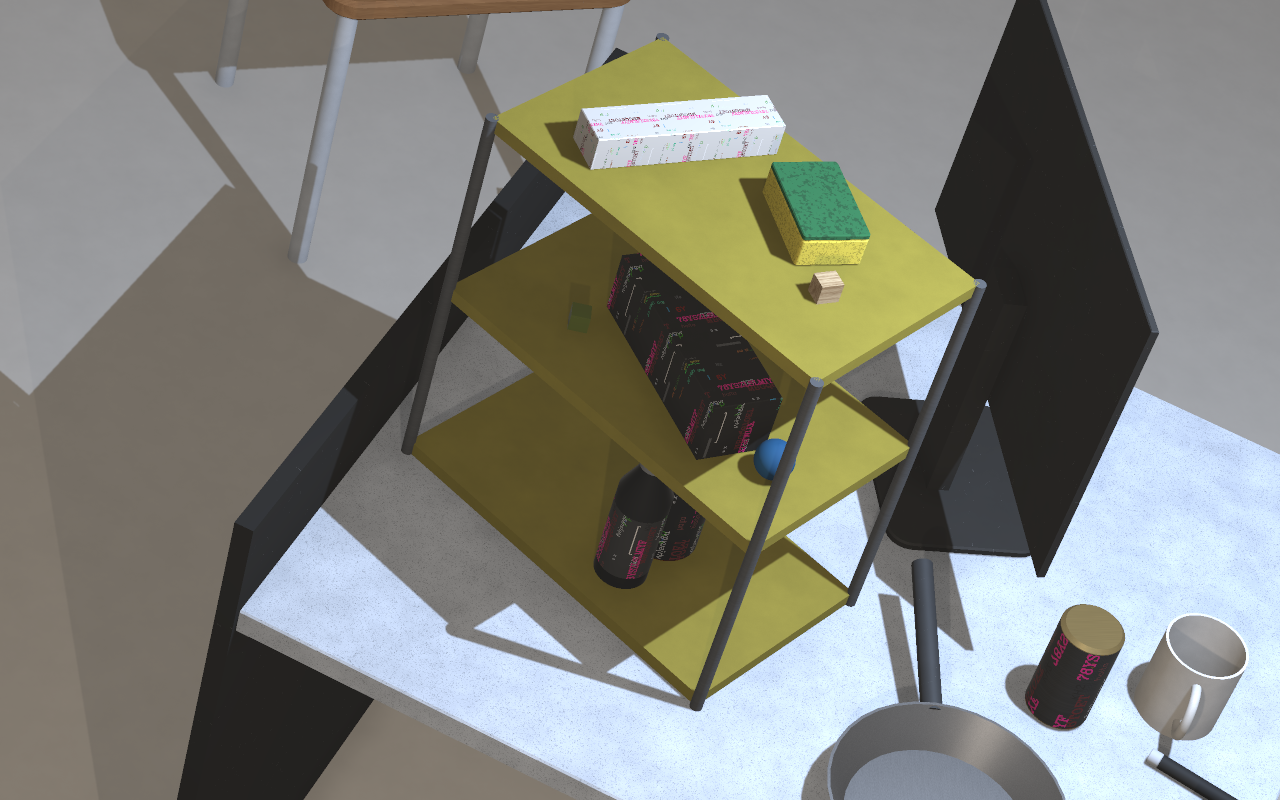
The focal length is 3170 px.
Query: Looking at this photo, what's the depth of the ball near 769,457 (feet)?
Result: approx. 9.7 feet
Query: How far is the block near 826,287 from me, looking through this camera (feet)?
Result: approx. 9.3 feet
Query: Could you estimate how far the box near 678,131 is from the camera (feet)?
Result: approx. 9.6 feet
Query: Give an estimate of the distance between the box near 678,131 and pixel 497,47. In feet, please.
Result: approx. 6.5 feet
